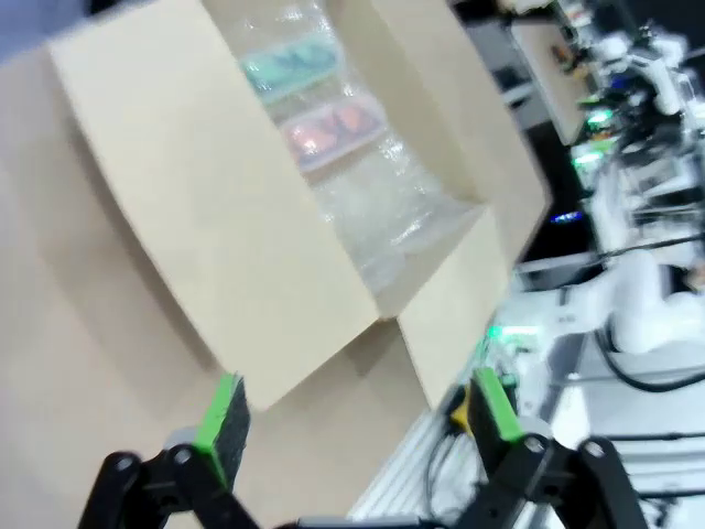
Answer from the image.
Along the viewing direction, how far away is the surface at (325, 245)? Use centimetres. A rough figure will do.
Answer:
31
how far the surface at (325, 245) from the surface at (381, 442)
Use centimetres. A rough figure will do.
Answer:
27
Am I right that the surface at (546, 321) is closer to the camera than the surface at (532, 267), or not?
Answer:
yes
What depth does the camera see the surface at (248, 241) at? Use centimetres. A rough figure will do.
Answer:
28
